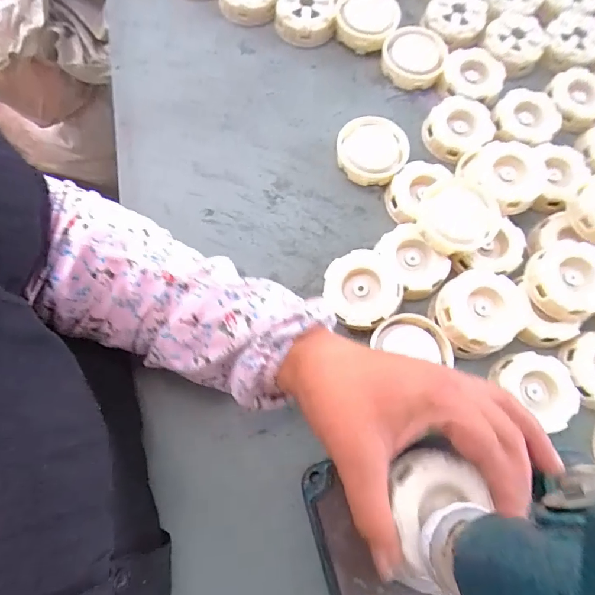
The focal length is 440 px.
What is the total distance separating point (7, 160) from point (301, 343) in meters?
0.196

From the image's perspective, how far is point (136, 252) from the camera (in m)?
0.276

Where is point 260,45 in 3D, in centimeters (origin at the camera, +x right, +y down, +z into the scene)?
(-3.8, -25.6, 44.4)

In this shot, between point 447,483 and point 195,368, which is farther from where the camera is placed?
point 195,368

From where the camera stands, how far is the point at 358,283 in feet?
1.144

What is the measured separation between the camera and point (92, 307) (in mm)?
277

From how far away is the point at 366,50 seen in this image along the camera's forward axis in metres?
0.449

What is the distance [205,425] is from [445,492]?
176mm

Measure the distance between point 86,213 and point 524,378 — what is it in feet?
1.118

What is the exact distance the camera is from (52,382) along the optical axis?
0.210 metres

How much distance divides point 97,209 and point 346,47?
312mm

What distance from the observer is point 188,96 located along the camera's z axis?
41.7cm

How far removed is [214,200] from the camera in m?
0.388

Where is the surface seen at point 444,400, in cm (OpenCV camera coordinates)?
(7.8, 5.4, 23.1)

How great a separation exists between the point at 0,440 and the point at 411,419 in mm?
190

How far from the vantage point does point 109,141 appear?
0.685m

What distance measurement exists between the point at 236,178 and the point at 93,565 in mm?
305

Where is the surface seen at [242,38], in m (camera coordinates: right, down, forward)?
(-0.056, -0.264, 0.445)

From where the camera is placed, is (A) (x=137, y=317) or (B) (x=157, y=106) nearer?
(A) (x=137, y=317)

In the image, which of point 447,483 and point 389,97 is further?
point 389,97

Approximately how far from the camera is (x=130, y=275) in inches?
10.58

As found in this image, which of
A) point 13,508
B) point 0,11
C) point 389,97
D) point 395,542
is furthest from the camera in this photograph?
point 0,11

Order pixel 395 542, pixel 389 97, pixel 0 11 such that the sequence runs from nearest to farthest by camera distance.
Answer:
pixel 395 542, pixel 389 97, pixel 0 11
